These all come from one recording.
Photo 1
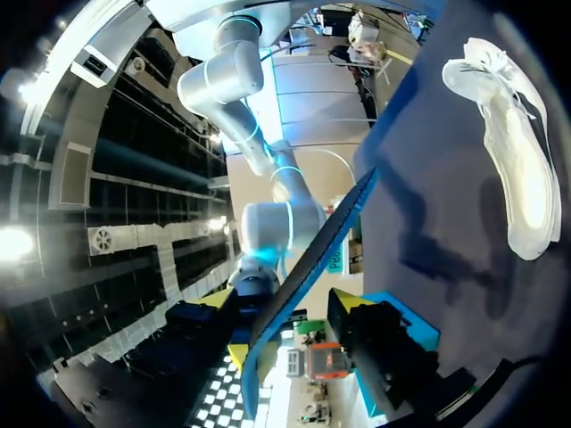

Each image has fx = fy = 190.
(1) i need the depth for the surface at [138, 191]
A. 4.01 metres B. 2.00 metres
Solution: A. 4.01 metres
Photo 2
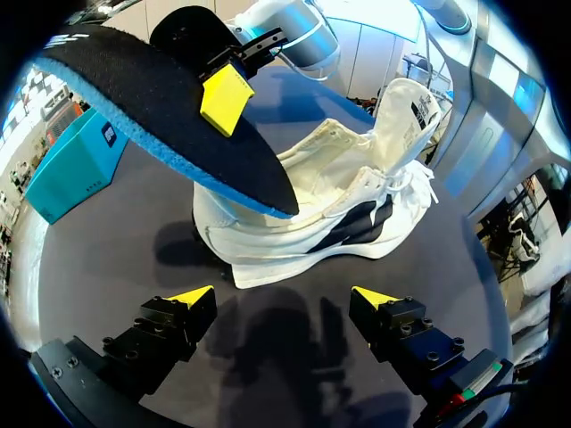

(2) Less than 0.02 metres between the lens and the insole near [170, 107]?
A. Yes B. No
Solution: B. No
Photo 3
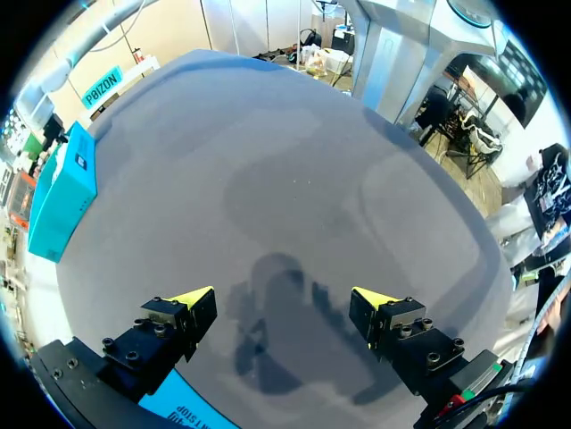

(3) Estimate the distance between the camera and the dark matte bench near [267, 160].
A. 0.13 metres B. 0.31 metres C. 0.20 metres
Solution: B. 0.31 metres
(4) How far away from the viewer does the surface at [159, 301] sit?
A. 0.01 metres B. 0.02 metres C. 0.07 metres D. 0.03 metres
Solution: C. 0.07 metres
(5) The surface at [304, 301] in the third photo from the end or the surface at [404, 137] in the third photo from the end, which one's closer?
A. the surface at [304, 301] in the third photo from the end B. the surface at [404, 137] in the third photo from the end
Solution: B. the surface at [404, 137] in the third photo from the end
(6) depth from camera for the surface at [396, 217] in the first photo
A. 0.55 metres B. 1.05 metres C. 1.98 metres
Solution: A. 0.55 metres
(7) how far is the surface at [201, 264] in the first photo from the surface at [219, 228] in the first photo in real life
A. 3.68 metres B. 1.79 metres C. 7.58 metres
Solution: B. 1.79 metres
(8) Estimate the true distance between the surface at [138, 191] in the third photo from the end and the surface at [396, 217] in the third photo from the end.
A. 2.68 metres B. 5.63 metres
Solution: B. 5.63 metres
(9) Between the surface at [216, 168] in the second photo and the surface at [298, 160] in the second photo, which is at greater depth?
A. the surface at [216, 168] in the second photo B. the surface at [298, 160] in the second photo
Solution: B. the surface at [298, 160] in the second photo
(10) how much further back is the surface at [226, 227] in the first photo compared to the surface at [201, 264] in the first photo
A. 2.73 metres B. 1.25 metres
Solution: B. 1.25 metres
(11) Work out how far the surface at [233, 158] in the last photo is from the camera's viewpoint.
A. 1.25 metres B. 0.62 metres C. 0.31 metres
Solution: C. 0.31 metres
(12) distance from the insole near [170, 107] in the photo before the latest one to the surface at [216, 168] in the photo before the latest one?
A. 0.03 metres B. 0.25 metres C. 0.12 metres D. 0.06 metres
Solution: A. 0.03 metres
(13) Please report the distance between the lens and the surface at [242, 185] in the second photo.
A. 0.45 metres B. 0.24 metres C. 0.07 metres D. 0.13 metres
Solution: C. 0.07 metres
